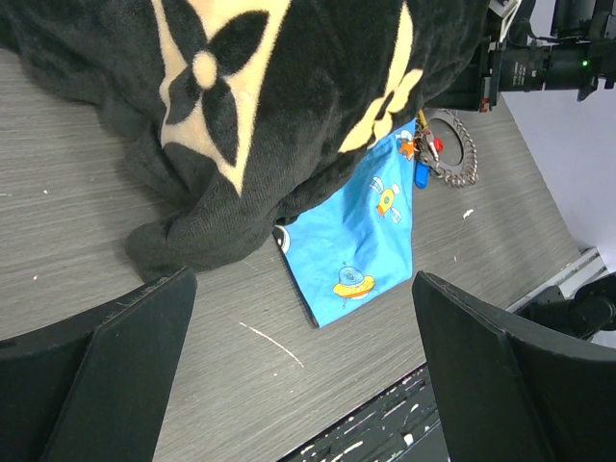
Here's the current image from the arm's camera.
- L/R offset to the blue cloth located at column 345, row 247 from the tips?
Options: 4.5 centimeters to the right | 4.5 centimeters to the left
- 4.5 centimeters to the right
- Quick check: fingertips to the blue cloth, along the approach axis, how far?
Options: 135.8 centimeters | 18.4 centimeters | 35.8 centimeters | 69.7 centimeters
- 18.4 centimeters
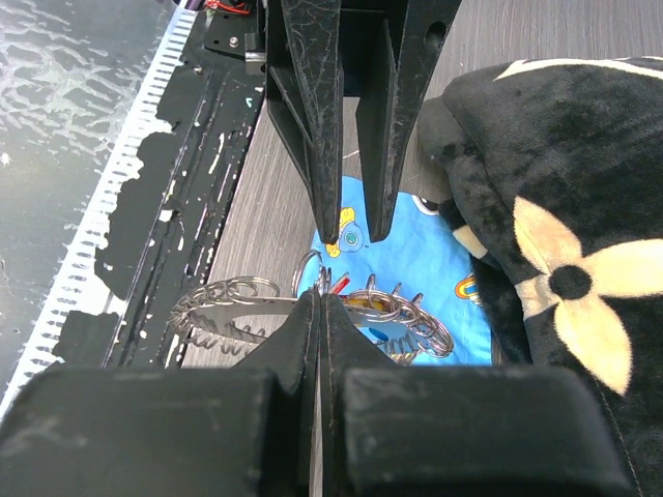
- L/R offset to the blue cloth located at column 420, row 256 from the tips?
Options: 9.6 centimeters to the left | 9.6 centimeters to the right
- 9.6 centimeters to the right
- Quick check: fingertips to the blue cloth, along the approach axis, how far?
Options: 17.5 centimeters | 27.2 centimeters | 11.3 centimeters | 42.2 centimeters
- 17.5 centimeters
